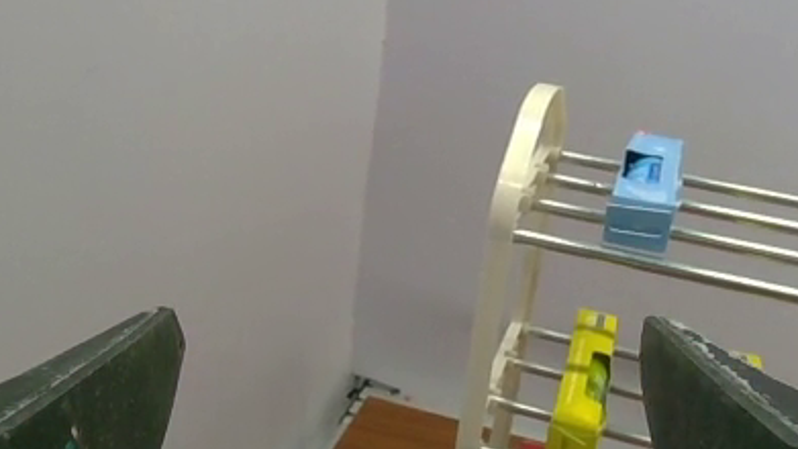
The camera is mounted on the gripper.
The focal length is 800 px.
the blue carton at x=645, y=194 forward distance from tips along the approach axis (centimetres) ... 23.6
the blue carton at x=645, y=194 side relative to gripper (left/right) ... right
